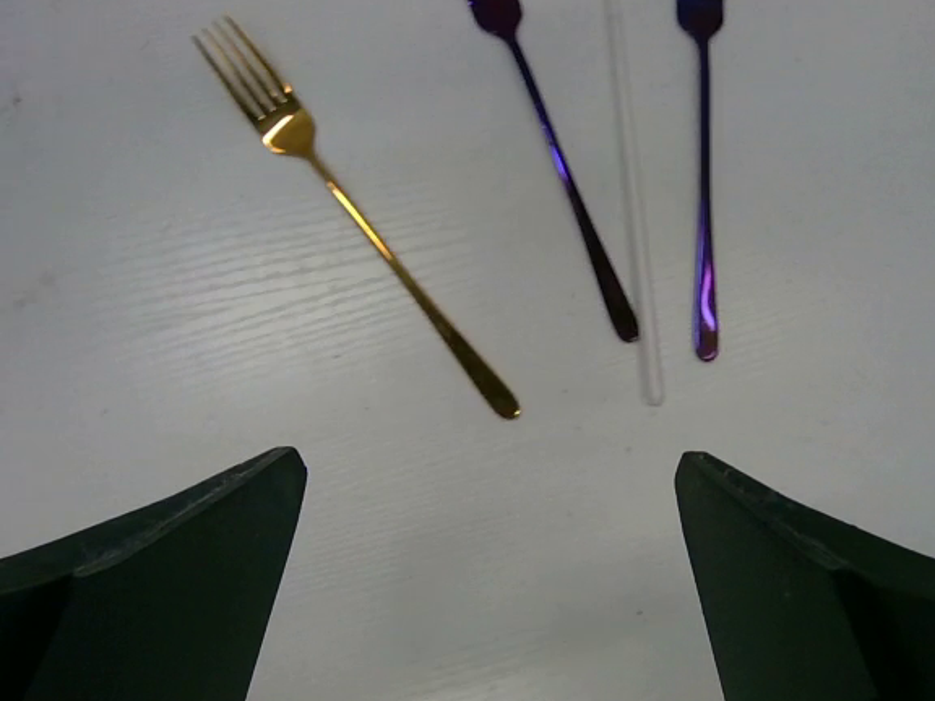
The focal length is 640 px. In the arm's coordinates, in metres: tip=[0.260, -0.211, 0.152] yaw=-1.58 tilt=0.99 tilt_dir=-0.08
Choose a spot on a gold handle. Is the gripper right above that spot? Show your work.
Gold handle: at (492, 388)
Spot straight below the gripper: (468, 461)
Gap right in the image ≈ 0.010 m
Gap up in the image ≈ 0.032 m
Image right, in the arm's axes = (cos(yaw), sin(yaw)) = (cos(-1.58), sin(-1.58)) = (-0.009, -1.000)
Image up, in the arm's axes = (-sin(yaw), cos(yaw)) = (1.000, -0.009)
Move = gap right * image right + gap up * image up = 0.010 * (-0.009, -1.000) + 0.032 * (1.000, -0.009) = (0.032, -0.010) m
Target = tip + move = (0.260, -0.211) + (0.032, -0.010) = (0.292, -0.221) m
Distance to move = sqrt(0.032^2 + (-0.010)^2) = 0.034 m
Lined up (within 0.02 m)? 0.034 >= 0.02, so no
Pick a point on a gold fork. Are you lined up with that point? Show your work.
Gold fork: at (265, 98)
Spot straight below the gripper: (468, 461)
Gap right in the image ≈ -0.094 m
Gap up in the image ≈ 0.161 m
Image right, in the arm's axes = (cos(yaw), sin(yaw)) = (cos(-1.58), sin(-1.58)) = (-0.009, -1.000)
Image up, in the arm's axes = (-sin(yaw), cos(yaw)) = (1.000, -0.009)
Move = gap right * image right + gap up * image up = -0.094 * (-0.009, -1.000) + 0.161 * (1.000, -0.009) = (0.162, 0.093) m
Target = tip + move = (0.260, -0.211) + (0.162, 0.093) = (0.422, -0.118) m
Distance to move = sqrt(0.162^2 + 0.093^2) = 0.187 m
Lined up (within 0.02 m)? 0.187 >= 0.02, so no
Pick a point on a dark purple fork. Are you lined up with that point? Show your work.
Dark purple fork: at (693, 20)
Spot straight below the gripper: (468, 461)
Gap right in the image ≈ 0.103 m
Gap up in the image ≈ 0.210 m
Image right, in the arm's axes = (cos(yaw), sin(yaw)) = (cos(-1.58), sin(-1.58)) = (-0.009, -1.000)
Image up, in the arm's axes = (-sin(yaw), cos(yaw)) = (1.000, -0.009)
Move = gap right * image right + gap up * image up = 0.103 * (-0.009, -1.000) + 0.210 * (1.000, -0.009) = (0.209, -0.105) m
Target = tip + move = (0.260, -0.211) + (0.209, -0.105) = (0.469, -0.316) m
Distance to move = sqrt(0.209^2 + (-0.105)^2) = 0.234 m
Lined up (within 0.02 m)? 0.234 >= 0.02, so no
